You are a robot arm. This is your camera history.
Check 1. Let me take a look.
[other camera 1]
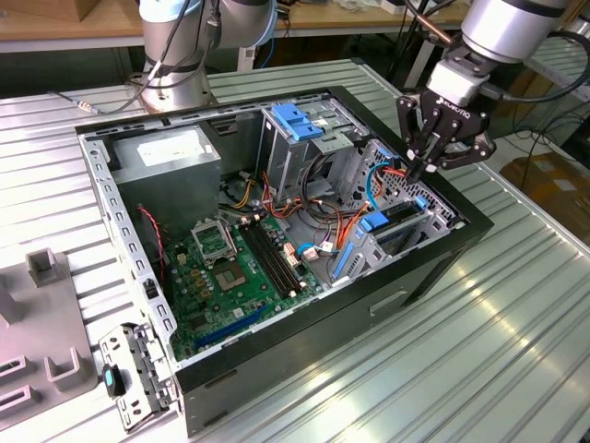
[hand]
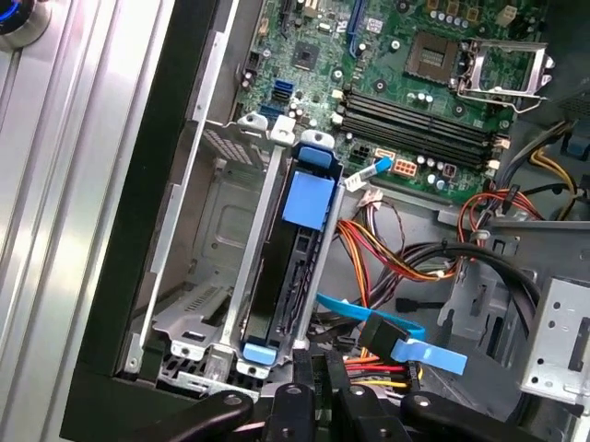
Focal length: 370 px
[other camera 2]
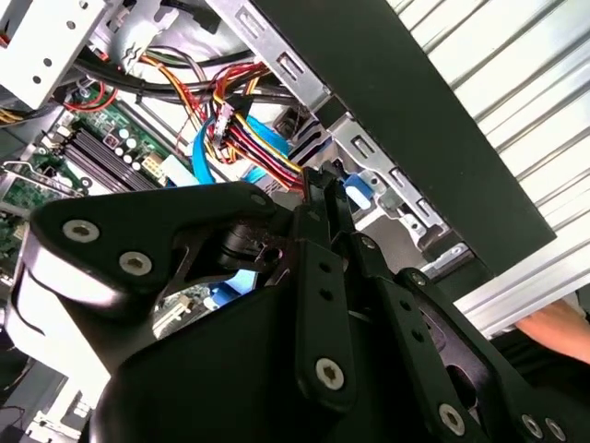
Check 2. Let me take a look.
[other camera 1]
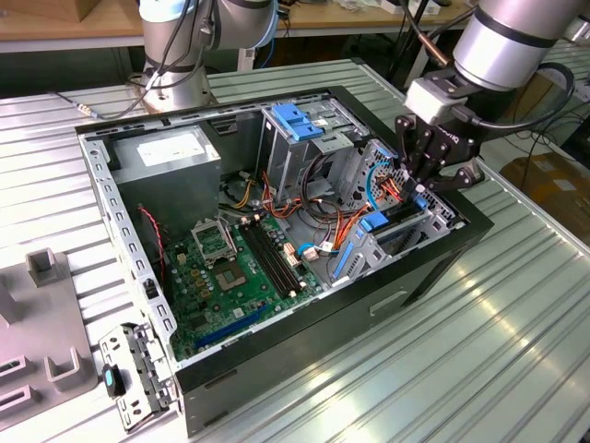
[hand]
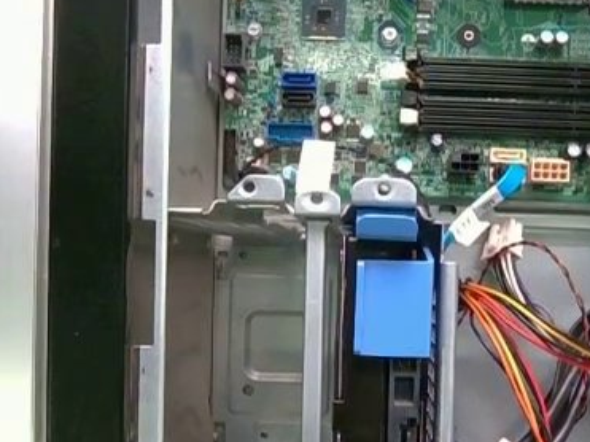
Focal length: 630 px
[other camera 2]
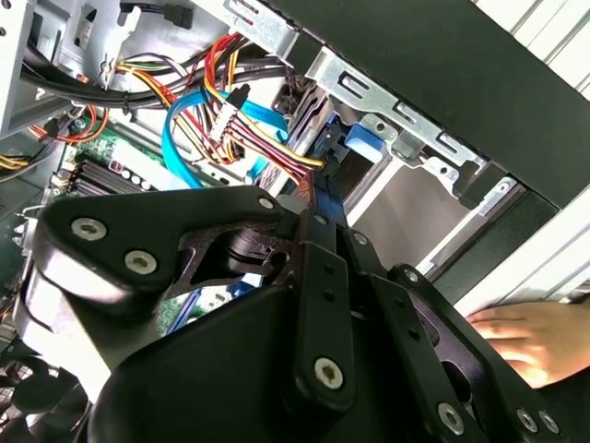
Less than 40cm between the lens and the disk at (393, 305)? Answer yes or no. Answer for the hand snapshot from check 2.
yes
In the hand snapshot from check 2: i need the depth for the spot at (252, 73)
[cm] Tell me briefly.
It's about 32.4cm away.
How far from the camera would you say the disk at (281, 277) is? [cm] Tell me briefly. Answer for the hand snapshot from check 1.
I'd say 19.5cm.
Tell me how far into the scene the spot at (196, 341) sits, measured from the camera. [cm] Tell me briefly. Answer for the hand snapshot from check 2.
The spot at (196, 341) sits about 29.5cm away.
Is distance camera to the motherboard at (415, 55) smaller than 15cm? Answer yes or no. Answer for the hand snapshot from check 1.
no
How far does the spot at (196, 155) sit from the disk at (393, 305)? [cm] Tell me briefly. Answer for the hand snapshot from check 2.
The distance is about 14.6cm.
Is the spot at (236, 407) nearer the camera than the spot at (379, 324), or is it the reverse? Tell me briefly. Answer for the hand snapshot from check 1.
The spot at (236, 407).
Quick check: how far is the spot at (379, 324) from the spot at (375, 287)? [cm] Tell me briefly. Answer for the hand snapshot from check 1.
Best guess: 14.1cm.
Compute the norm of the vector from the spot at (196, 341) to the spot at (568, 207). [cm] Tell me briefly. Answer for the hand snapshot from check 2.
I'd say 19.6cm.
